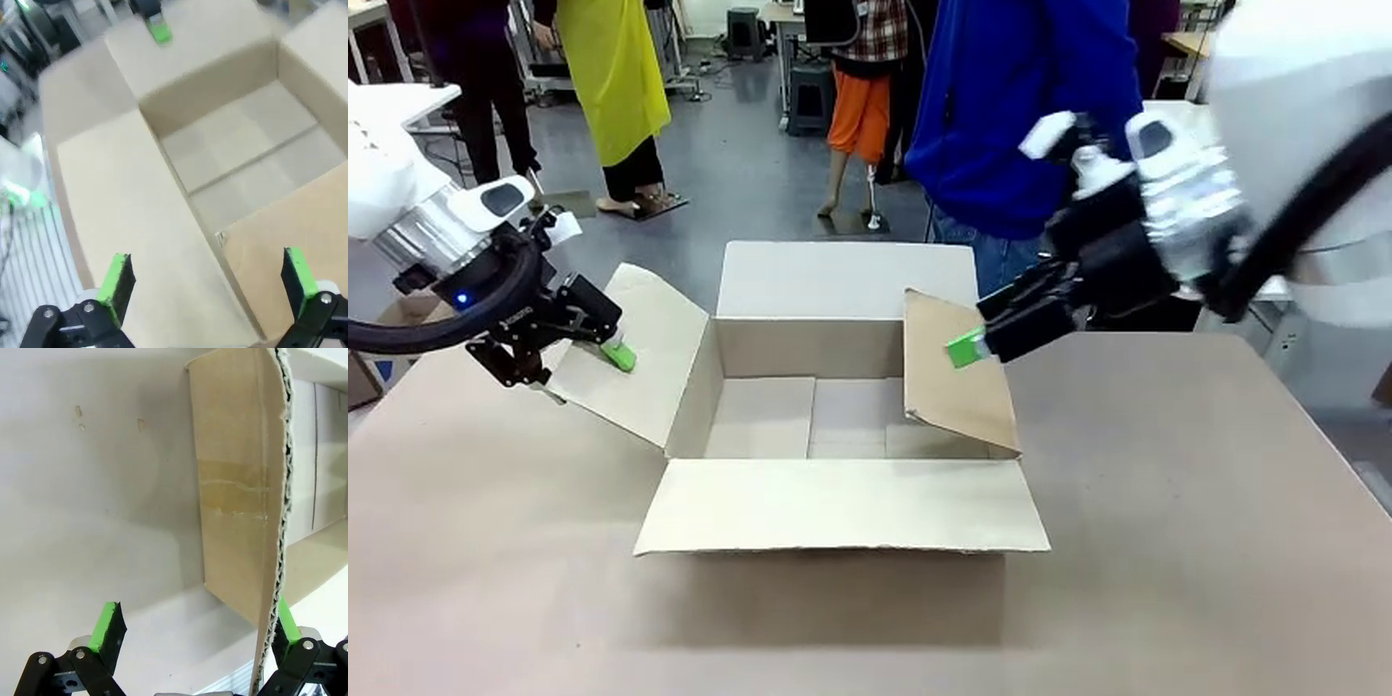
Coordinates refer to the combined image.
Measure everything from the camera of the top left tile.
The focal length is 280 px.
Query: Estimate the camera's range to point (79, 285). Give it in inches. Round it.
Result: Point (79, 285) lies at roughly 22in from the camera.
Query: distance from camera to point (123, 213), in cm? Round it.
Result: From the lens, point (123, 213) is about 32cm away.
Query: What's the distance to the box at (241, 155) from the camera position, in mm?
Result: The box at (241, 155) is at a depth of 423mm.
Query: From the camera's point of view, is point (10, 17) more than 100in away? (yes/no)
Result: No.
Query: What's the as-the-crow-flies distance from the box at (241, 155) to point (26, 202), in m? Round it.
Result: The distance of the box at (241, 155) from point (26, 202) is about 0.56m.
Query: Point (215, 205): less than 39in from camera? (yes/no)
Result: Yes.
